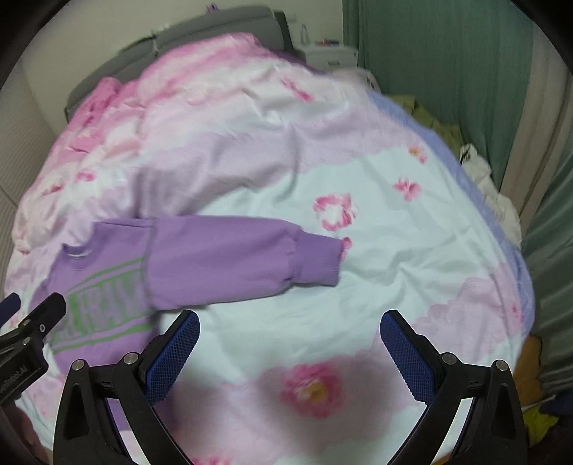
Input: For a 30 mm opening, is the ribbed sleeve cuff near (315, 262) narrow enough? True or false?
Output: False
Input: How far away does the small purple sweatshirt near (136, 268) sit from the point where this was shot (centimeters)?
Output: 28.0
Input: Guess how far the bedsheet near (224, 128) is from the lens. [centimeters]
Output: 32.9
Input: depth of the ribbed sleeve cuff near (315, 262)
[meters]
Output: 0.255
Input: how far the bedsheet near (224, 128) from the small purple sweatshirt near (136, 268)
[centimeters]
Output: 27.2
